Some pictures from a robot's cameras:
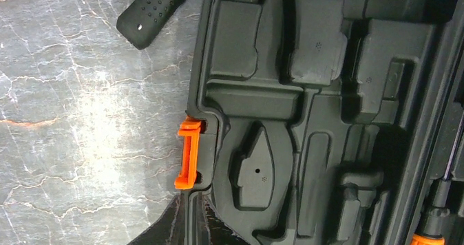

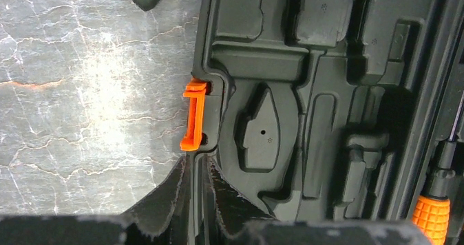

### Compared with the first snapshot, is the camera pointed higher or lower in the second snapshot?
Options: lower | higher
lower

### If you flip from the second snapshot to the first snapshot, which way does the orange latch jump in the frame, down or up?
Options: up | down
down

